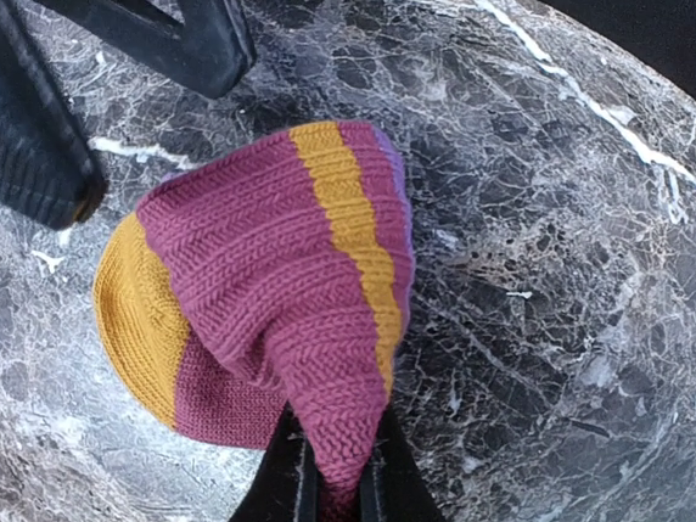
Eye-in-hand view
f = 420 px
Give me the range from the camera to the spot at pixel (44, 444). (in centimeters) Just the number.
12.2

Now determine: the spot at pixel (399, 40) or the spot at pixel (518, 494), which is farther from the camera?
spot at pixel (399, 40)

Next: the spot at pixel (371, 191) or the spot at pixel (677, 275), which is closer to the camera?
spot at pixel (371, 191)

